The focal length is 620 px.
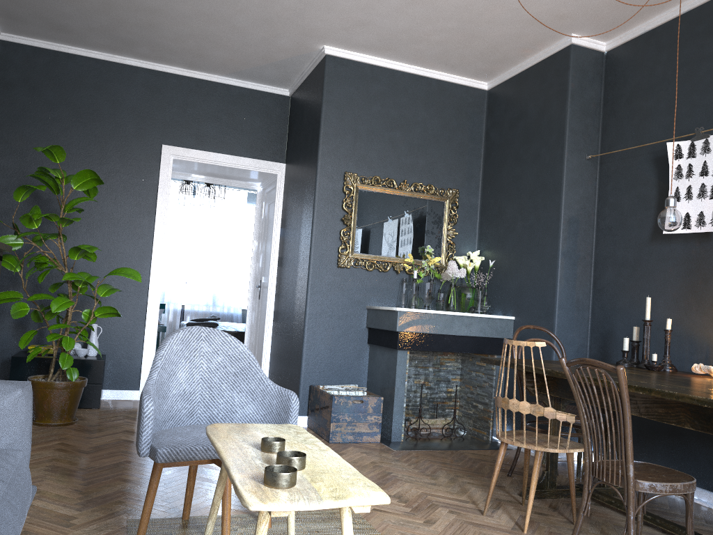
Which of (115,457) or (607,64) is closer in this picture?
(115,457)

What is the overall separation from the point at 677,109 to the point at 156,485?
3.66 meters

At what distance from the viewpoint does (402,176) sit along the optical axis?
5145 millimetres

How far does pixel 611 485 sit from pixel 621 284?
2.20 meters

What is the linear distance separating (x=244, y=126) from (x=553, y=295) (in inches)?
128

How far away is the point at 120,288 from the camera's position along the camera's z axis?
542cm

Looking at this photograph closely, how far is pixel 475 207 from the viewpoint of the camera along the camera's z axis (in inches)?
212

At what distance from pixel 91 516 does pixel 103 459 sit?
3.05 feet

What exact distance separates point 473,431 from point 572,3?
10.5 feet

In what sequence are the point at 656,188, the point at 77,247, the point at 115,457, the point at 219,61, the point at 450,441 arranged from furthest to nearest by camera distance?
1. the point at 219,61
2. the point at 450,441
3. the point at 77,247
4. the point at 656,188
5. the point at 115,457

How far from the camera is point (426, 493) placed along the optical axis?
10.6 feet

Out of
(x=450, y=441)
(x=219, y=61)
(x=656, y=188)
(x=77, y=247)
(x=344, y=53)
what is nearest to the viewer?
(x=656, y=188)

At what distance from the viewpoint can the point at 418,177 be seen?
520cm

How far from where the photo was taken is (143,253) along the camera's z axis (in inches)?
216

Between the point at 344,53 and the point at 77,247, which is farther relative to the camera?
the point at 344,53

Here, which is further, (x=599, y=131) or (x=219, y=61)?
(x=219, y=61)

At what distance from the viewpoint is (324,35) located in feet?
15.5

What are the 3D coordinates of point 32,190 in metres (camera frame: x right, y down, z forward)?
(-2.23, -0.60, 4.25)

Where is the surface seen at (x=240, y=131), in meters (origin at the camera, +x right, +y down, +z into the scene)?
(-1.09, -1.38, 5.82)

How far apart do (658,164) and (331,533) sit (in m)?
3.06

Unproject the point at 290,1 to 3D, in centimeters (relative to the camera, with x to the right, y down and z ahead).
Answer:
(-45, -189, 422)

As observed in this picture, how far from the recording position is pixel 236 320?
10215mm

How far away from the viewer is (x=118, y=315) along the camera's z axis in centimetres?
431
